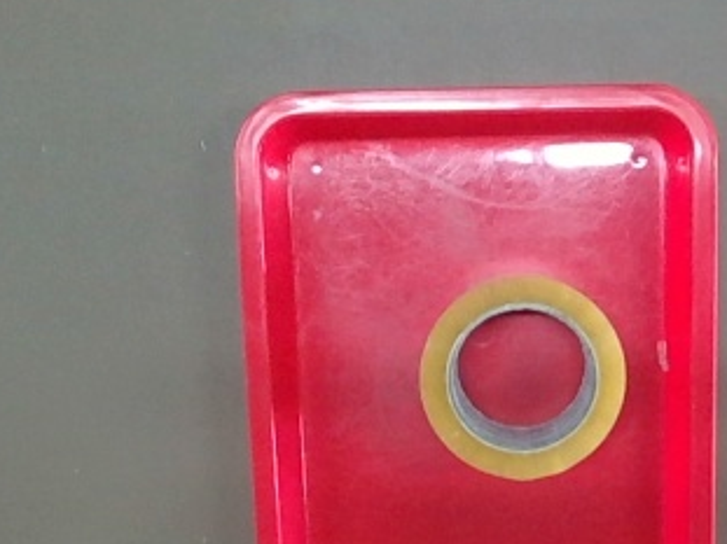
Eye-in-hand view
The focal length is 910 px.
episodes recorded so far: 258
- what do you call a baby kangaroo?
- a joey
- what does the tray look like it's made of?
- It looks like shiny, hard plastic.
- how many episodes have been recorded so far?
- 258 episodes
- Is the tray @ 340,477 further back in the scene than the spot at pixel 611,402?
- Yes.
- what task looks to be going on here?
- picking or placing a tape roll
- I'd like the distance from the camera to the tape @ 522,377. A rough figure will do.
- 532 mm.
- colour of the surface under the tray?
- dark grey
